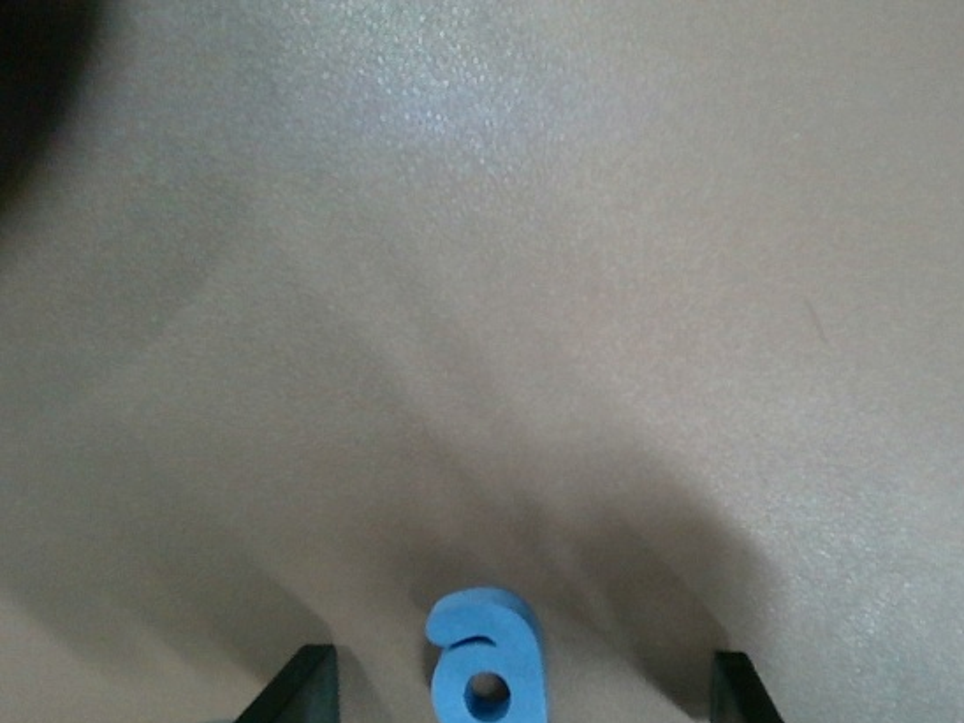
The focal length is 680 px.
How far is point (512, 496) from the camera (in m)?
0.14
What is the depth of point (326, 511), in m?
0.14
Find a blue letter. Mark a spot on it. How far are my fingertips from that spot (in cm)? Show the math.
Where the fingertips would meet: pixel (525, 687), depth: about 16.4 cm
Blue letter: pixel (482, 628), depth: about 13.9 cm
Forward = object depth - fingertip depth = 13.9 - 16.4 = -2.5 cm
Right of the fingertips: about -0.7 cm
Down from the fingertips: about -2.2 cm
Distance = sqrt(forward^2 + right^2 + down^2) = sqrt((-2.5)^2 + (-0.7)^2 + (-2.2)^2) = 3.4 cm
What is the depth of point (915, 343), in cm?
13.7
